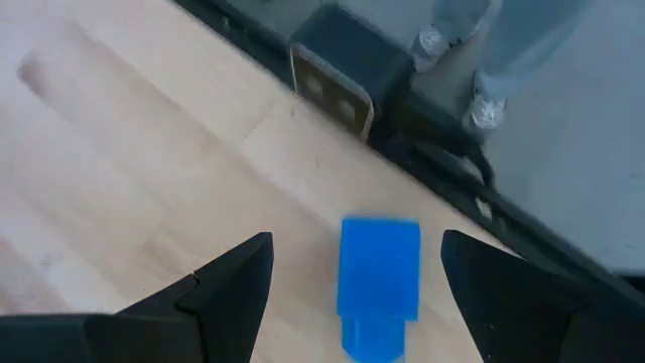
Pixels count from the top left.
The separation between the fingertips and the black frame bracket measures 6.2 centimetres.
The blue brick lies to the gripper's right.
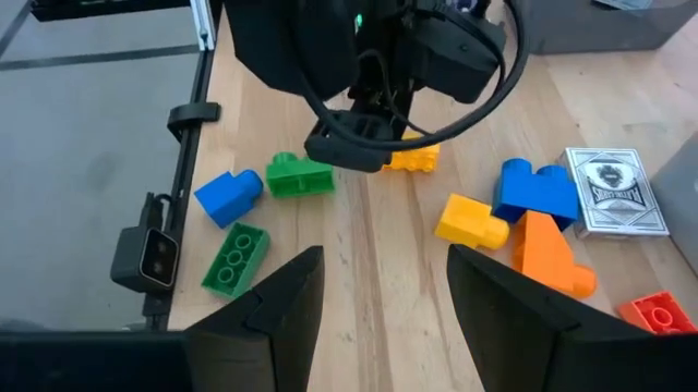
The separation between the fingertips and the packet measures 31.1 centimetres.
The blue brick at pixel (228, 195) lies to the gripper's left.
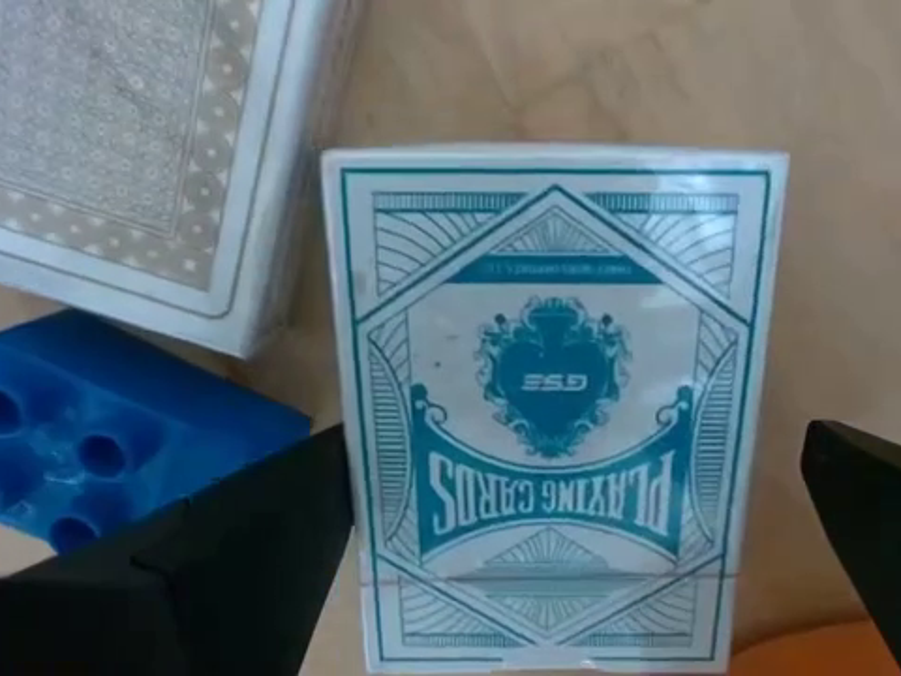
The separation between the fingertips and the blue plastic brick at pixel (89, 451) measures 8.1 centimetres.
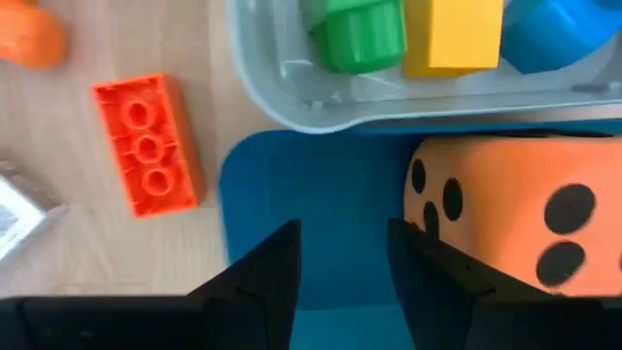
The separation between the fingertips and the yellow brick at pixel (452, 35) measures 9.3 centimetres.
